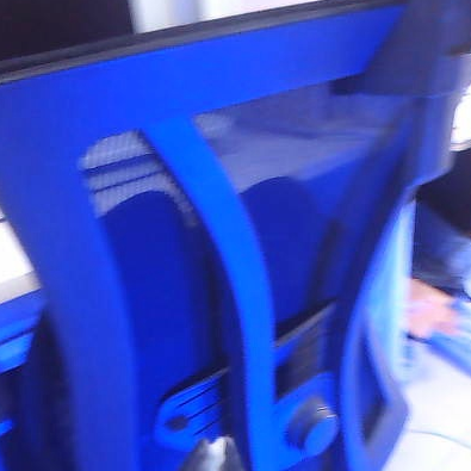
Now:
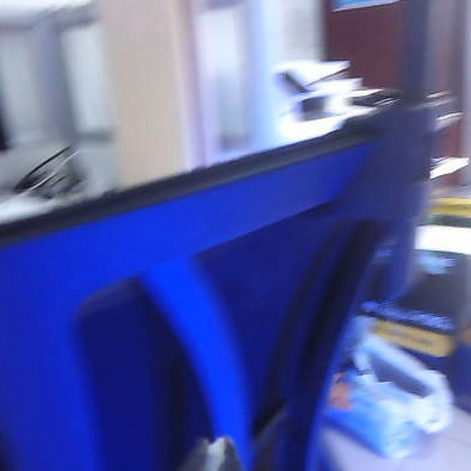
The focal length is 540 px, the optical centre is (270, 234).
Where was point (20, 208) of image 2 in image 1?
hidden
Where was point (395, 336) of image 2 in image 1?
out of view
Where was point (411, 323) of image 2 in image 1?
out of view
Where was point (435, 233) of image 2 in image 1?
out of view
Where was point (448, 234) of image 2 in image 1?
out of view
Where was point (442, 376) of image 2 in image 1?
out of view
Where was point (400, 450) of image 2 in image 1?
out of view
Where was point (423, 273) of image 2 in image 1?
out of view
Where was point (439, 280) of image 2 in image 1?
out of view
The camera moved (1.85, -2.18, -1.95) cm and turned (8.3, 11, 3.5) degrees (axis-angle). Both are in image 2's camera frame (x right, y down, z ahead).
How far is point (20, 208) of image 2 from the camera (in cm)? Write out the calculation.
In image 1: hidden, so can't triangulate
Depth by eye: about 108.8 cm
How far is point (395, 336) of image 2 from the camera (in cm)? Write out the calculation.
In image 1: out of view, so can't triangulate
Depth by eye: about 160.3 cm
